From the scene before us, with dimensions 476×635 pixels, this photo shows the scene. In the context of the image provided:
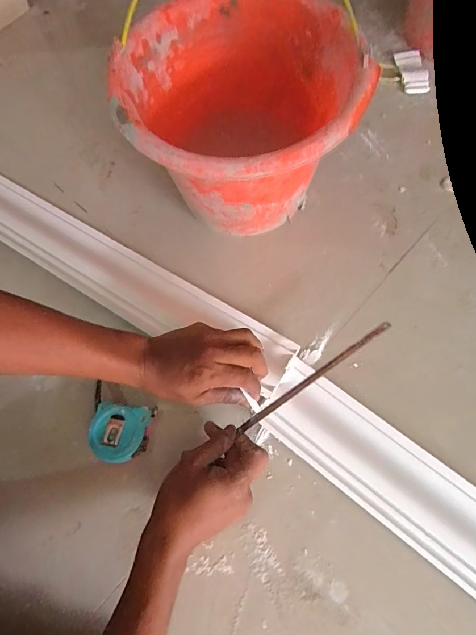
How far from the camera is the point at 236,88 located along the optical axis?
0.514 metres

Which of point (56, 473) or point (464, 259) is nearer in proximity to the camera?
point (56, 473)

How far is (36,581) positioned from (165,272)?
0.381 m

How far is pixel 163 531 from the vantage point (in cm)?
33.4

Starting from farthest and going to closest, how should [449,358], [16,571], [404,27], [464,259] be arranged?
[404,27] → [464,259] → [449,358] → [16,571]

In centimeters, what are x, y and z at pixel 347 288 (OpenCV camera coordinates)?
(15.1, -3.9, 49.8)

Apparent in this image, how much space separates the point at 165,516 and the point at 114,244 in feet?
1.182

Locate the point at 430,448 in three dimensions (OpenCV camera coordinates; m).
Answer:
(0.223, 0.152, 0.420)

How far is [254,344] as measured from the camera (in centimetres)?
38.3

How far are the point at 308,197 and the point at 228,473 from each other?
15.84 inches

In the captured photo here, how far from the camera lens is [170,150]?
344 millimetres

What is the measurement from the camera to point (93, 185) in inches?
23.22

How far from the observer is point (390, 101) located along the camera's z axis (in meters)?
0.637

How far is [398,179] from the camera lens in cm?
56.5

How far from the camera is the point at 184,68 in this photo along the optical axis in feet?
1.638

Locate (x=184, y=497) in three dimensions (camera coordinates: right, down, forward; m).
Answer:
(-0.051, 0.173, 0.348)

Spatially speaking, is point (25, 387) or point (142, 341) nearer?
point (142, 341)

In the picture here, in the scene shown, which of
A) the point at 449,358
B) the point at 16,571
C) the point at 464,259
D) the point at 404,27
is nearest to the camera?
the point at 16,571

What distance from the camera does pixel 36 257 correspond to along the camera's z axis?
511mm

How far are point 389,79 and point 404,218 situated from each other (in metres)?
0.297

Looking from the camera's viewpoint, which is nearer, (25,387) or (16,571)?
(16,571)

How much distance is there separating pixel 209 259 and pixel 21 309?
27.1 centimetres

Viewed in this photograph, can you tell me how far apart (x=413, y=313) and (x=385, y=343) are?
62mm
